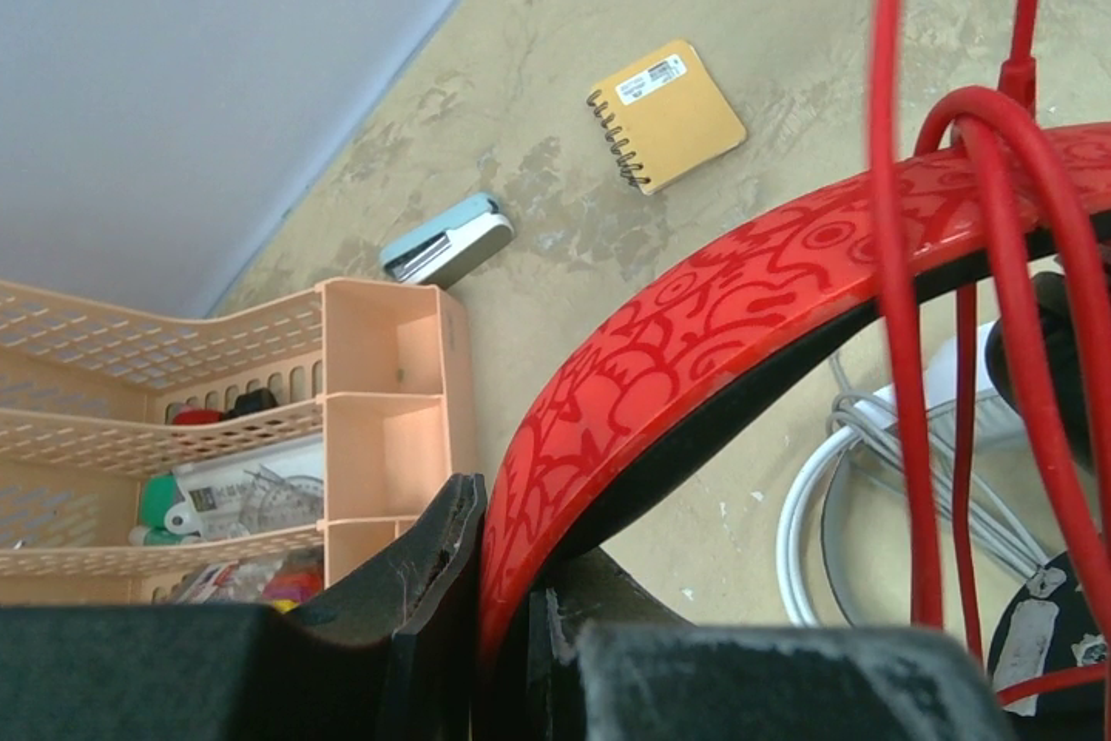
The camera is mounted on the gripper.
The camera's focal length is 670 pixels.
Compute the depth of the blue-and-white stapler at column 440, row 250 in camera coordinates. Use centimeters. 50.2 centimeters from the camera.
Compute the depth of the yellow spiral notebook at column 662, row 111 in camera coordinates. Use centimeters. 47.8 centimeters from the camera.
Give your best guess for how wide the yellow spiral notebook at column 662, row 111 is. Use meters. Close to 0.085 meters.
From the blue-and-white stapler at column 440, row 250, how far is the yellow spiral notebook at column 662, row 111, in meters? About 0.192 meters apart.
